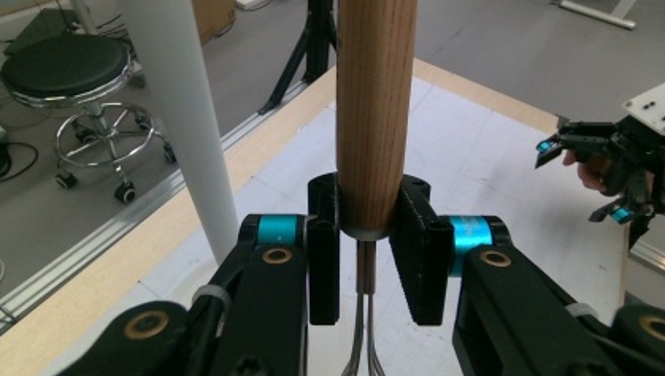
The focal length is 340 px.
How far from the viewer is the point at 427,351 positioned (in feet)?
1.247

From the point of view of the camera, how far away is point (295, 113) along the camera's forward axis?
2.029ft

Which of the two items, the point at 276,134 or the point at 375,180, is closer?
the point at 375,180

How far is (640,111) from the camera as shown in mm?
377

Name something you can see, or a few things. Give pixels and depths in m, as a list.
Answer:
- wooden handle (376,108): 0.084 m

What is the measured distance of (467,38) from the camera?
7.182 feet

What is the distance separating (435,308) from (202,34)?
1.998 metres

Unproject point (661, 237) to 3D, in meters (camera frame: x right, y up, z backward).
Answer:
(1.346, -0.201, -1.401)

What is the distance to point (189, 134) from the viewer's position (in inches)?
4.94

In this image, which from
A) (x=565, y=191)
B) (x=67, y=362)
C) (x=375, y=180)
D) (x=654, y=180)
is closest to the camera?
(x=375, y=180)

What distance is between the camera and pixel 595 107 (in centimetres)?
186.0

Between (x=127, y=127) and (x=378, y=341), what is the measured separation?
1.365 metres

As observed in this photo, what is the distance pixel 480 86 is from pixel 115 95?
1493 mm

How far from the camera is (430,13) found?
2.366 metres

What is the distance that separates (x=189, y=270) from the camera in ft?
1.309

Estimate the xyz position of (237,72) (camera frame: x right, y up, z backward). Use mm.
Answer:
(-471, 575, -1694)

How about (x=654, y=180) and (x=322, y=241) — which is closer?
(x=322, y=241)

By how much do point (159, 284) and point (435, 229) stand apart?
1.298 feet
